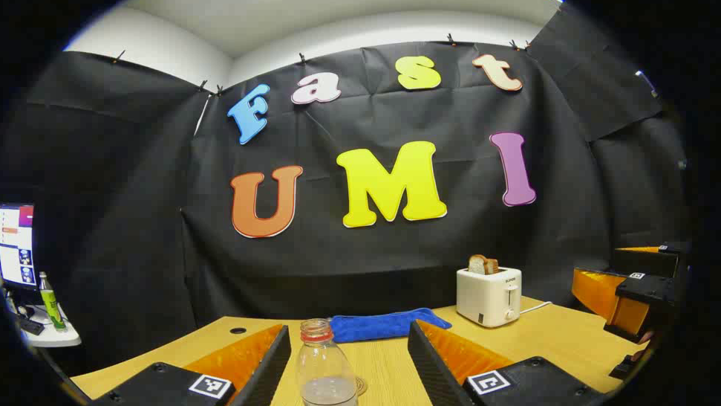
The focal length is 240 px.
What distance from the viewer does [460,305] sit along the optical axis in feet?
1.843

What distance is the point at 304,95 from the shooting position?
34.51 inches

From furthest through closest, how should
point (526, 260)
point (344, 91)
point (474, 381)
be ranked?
point (344, 91) → point (526, 260) → point (474, 381)

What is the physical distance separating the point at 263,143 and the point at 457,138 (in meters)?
0.707

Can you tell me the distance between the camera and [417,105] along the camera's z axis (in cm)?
79.6

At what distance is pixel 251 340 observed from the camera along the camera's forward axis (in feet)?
0.344

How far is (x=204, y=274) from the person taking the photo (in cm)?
70.9

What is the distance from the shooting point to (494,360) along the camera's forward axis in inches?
3.04

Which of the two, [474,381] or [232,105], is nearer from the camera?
[474,381]

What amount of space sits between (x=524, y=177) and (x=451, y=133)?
31.7 cm

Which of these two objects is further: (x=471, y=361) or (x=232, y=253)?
(x=232, y=253)

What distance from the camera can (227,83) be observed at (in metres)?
1.082

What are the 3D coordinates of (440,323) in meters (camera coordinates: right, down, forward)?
(0.205, 0.331, 0.494)

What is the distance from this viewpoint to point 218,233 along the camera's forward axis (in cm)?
74.1

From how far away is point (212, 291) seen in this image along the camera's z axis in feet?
2.295

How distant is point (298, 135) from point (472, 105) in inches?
26.42

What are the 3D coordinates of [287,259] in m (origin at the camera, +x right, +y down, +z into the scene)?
(-0.227, 0.197, 0.691)

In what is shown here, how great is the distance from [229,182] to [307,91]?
1.722 ft

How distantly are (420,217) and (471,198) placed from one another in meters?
0.187

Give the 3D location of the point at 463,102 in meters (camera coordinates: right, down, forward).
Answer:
(0.395, -0.448, 0.782)

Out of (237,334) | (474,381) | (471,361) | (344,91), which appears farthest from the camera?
(344,91)

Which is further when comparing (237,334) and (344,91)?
(344,91)

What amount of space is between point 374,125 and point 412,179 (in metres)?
0.261
